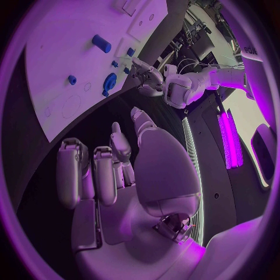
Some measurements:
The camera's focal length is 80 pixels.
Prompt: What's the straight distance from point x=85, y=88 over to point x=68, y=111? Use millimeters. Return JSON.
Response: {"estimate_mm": 67}

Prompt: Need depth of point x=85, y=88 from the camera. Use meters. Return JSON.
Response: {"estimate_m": 0.169}

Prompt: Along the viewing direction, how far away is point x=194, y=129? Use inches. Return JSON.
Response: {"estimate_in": 72.4}

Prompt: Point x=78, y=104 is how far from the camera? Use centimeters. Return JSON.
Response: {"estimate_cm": 18.5}

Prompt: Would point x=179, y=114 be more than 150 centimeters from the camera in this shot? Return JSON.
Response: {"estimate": true}

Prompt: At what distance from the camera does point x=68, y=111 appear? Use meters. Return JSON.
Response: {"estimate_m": 0.157}

